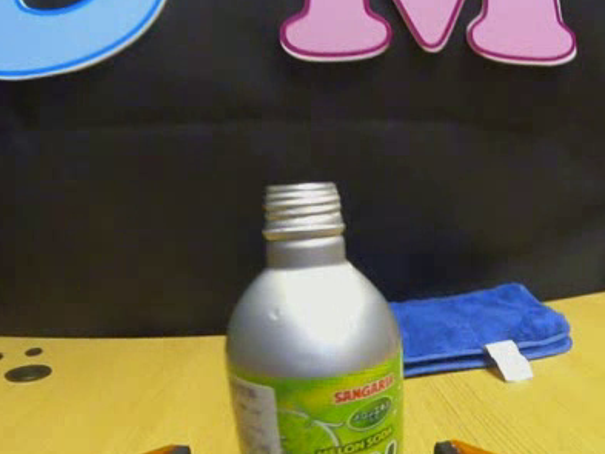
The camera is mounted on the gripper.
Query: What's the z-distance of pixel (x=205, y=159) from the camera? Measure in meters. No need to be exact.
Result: 0.52 m
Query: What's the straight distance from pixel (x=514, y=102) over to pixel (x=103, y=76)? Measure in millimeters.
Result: 475 mm
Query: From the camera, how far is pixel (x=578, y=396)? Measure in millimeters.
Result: 355 mm
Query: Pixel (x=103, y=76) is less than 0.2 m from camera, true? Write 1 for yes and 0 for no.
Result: 0
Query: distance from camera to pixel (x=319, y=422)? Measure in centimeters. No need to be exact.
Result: 14 cm
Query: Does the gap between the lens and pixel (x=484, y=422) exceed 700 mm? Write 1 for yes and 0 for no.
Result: 0
